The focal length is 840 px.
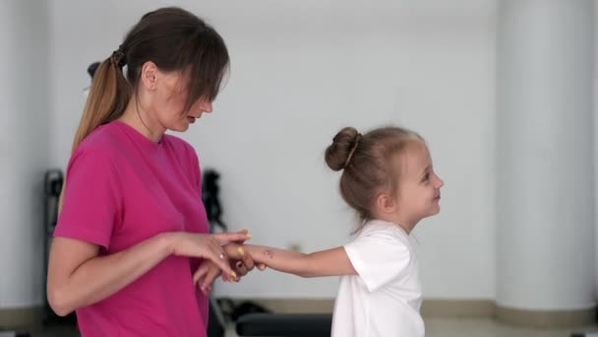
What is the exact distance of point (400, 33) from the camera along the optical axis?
6.52 meters

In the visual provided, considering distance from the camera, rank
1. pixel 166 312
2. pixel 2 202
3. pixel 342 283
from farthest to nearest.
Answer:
pixel 2 202, pixel 342 283, pixel 166 312

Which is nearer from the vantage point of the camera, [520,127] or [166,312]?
[166,312]

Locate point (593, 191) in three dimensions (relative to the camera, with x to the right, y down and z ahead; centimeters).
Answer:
(219, 17, 625)

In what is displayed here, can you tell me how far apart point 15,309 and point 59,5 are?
2.37 metres

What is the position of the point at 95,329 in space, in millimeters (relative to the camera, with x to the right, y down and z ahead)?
(-398, 315, 1646)

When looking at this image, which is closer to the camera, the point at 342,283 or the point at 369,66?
the point at 342,283

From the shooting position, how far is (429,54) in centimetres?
649

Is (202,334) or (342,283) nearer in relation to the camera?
(202,334)

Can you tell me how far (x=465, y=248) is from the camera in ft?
21.5

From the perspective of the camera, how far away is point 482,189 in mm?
6527

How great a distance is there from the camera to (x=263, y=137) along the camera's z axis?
6590mm

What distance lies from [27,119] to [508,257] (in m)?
3.71

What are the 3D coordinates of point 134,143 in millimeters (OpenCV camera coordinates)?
(-329, -50, 1678)

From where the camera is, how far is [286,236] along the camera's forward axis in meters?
6.59

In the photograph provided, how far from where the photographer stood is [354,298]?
2061mm

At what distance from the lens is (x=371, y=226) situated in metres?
2.12

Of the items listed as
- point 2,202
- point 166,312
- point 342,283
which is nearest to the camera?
point 166,312

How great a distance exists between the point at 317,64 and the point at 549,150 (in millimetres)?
1864

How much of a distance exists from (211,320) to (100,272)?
98cm

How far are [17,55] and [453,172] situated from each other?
11.1 feet

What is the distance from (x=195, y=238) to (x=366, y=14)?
5.16 metres

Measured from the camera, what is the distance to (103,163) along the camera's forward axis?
1.56m
